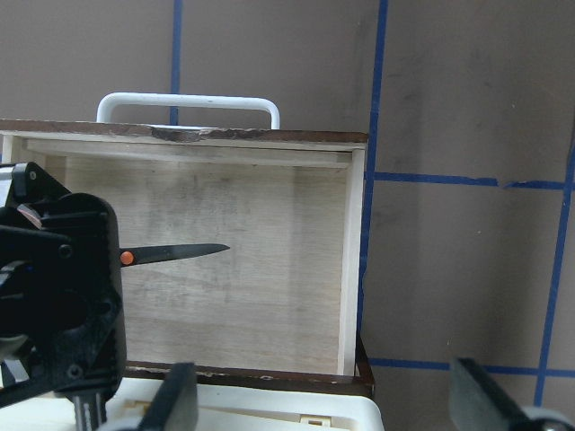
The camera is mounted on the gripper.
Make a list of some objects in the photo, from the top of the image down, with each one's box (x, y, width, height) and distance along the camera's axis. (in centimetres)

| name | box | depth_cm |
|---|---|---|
| wooden drawer | [0, 120, 367, 256] | 40.6 |
| white plastic container | [0, 378, 384, 53] | 30.4 |

